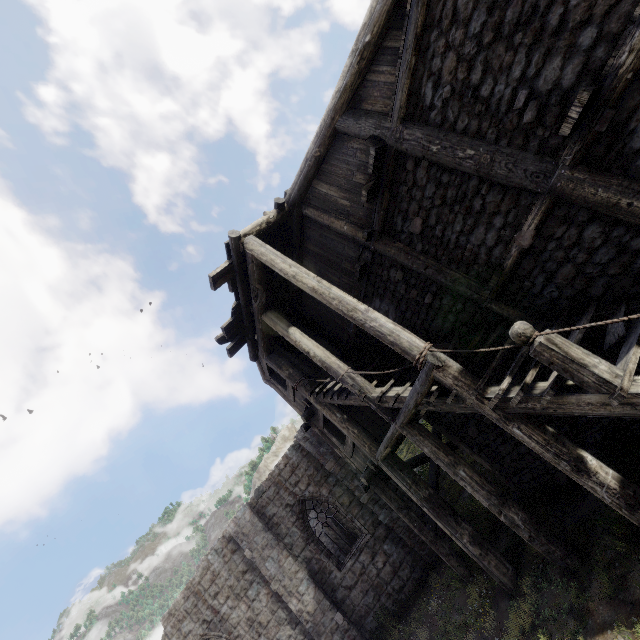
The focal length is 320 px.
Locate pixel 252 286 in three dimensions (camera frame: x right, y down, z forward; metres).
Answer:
(-1.84, -0.91, 8.73)

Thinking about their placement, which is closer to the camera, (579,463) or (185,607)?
(579,463)

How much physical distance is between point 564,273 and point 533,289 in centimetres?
57

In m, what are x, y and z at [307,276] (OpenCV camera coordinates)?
(-0.27, -0.94, 6.92)

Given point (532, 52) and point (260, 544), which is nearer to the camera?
point (532, 52)

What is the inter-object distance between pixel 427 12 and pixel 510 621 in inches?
423

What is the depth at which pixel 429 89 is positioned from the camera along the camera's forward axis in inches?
209

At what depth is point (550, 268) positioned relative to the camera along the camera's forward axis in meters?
5.42

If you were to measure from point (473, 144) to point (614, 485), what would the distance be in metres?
5.32

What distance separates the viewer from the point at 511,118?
186 inches

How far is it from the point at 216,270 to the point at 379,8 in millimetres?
5876

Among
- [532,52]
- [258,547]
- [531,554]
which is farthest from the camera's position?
[258,547]

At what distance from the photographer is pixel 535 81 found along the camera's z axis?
14.2ft

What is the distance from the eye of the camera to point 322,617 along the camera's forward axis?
1256cm

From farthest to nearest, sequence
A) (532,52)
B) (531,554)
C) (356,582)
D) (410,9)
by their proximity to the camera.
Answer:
(356,582) → (531,554) → (410,9) → (532,52)

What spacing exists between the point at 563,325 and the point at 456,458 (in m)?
3.31

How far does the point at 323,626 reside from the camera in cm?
1245

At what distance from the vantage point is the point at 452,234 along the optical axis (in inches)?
251

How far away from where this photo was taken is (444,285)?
7.02 m

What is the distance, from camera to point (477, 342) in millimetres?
7027

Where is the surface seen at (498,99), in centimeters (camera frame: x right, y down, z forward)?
(263, -325, 471)

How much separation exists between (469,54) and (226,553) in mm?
18747

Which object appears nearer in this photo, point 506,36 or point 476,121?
point 506,36
